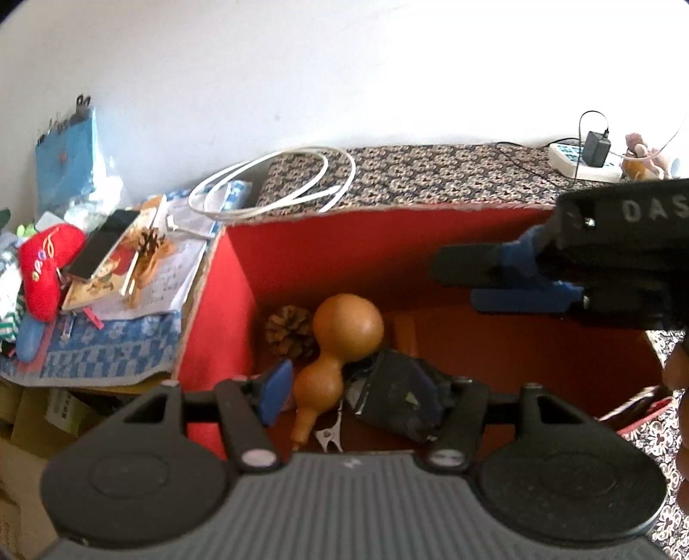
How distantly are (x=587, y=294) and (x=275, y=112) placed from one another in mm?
581

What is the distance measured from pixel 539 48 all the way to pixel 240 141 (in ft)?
2.06

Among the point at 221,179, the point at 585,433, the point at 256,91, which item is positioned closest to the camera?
the point at 585,433

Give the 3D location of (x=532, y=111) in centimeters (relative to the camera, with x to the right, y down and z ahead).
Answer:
(37.1, -36.9, 52.3)

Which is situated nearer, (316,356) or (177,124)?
(316,356)

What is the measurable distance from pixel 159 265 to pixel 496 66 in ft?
2.21

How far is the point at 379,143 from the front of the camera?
1.930ft

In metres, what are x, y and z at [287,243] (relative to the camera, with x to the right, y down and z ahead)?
(-0.054, -0.035, 0.250)

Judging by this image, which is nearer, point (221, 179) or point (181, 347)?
point (181, 347)

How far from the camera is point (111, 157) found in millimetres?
510

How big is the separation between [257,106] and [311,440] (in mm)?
555

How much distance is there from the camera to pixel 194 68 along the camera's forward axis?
0.43 meters

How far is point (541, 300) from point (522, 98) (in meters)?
0.59

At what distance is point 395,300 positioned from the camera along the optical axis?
309mm

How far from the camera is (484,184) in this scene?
0.48 meters

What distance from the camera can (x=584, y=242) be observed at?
74 millimetres

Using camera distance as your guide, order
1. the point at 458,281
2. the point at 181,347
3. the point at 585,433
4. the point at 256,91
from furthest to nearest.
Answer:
1. the point at 256,91
2. the point at 181,347
3. the point at 458,281
4. the point at 585,433

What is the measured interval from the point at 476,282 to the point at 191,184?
671 millimetres

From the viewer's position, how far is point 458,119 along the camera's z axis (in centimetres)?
55.0

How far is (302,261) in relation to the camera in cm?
26.6

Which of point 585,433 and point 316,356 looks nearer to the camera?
point 585,433

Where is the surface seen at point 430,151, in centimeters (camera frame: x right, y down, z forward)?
(14.2, -25.8, 55.9)

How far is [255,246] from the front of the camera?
249mm
